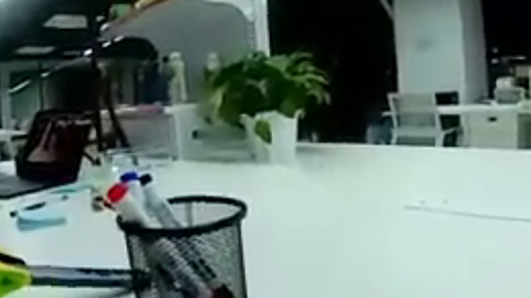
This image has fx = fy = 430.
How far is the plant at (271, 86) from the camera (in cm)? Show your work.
Physical size ~ 30.2 cm
Endpoints: (224, 119), (311, 58)
Size in the image = sqrt((311 - 224)**2 + (119 - 58)**2) = 106 px
Depth = focal length * physical size / size in the image = 430 * 30.2 / 106 = 122.5 cm
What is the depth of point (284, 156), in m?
1.188
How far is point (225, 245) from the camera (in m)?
0.255
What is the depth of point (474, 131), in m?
3.119
